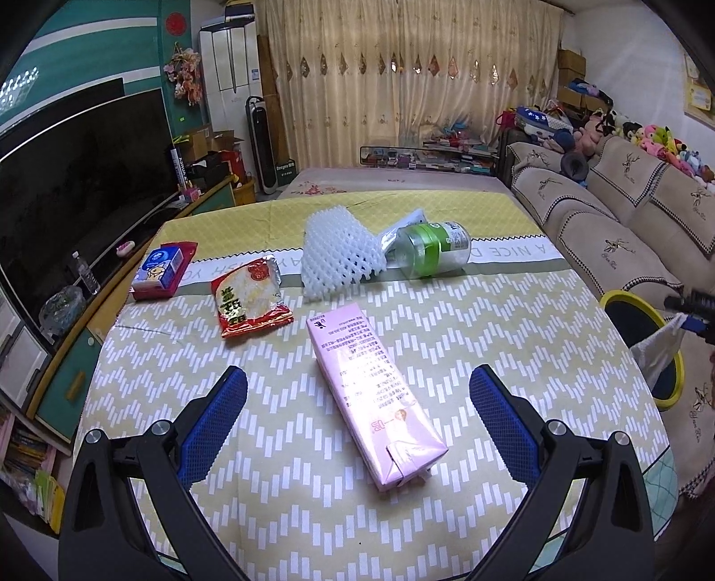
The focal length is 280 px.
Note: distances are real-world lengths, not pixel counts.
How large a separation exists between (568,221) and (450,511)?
150.2 centimetres

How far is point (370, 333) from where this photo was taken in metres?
0.173

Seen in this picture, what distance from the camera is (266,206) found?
395 millimetres

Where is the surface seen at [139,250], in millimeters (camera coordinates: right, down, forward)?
(-1155, -233, 1121)

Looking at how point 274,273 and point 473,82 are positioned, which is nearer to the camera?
point 274,273

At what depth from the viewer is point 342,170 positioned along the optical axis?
224.6 centimetres

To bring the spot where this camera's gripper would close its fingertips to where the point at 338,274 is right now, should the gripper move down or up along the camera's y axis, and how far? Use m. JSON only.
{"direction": "up", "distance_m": 0.055}

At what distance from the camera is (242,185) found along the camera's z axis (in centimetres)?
206.1

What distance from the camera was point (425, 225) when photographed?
0.890 ft

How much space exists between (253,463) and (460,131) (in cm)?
293.2

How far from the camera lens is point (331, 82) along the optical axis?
206.5cm

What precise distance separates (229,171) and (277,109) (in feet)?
3.074

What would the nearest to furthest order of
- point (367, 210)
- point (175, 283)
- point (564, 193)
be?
point (175, 283) < point (367, 210) < point (564, 193)

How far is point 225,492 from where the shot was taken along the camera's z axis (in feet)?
0.452

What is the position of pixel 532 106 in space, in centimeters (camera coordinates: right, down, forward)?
(174.8, -185.6, 180.5)

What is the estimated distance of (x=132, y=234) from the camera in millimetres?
1260

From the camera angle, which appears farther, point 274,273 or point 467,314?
point 274,273

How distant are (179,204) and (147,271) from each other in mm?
1612

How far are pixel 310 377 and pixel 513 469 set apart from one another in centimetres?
16.8

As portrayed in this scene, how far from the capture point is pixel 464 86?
1918mm

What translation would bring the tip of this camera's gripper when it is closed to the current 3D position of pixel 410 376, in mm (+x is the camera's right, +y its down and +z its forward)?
(42, 28, 72)

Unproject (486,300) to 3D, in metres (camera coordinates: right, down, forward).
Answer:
(0.134, 0.006, 0.258)

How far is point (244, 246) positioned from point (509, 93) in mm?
2907

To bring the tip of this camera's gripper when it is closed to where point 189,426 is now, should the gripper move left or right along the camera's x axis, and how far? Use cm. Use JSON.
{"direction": "left", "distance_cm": 5.1}

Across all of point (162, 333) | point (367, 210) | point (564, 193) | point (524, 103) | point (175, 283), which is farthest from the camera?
point (524, 103)

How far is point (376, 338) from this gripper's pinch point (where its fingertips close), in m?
0.042

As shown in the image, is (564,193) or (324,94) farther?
(324,94)
